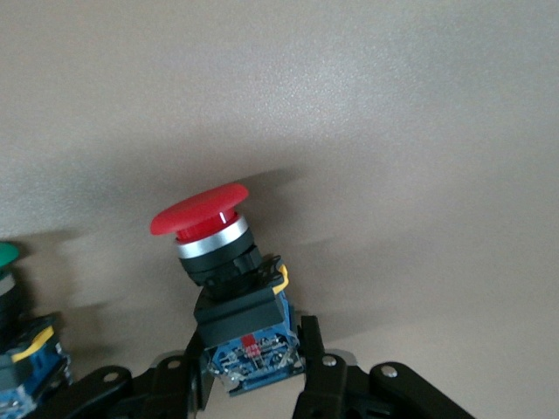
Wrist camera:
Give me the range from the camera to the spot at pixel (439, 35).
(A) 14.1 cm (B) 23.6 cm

(A) 14.1 cm

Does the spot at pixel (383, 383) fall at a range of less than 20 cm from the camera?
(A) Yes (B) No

(A) Yes

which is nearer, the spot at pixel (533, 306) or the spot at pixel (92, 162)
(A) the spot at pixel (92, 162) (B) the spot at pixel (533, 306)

(A) the spot at pixel (92, 162)

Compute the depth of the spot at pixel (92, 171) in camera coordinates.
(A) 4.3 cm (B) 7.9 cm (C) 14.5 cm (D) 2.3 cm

(C) 14.5 cm

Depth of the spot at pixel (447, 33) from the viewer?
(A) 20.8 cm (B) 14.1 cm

(B) 14.1 cm

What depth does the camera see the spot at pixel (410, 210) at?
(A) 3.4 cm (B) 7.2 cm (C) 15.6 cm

(C) 15.6 cm

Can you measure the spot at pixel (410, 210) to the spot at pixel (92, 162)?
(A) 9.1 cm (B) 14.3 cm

(B) 14.3 cm

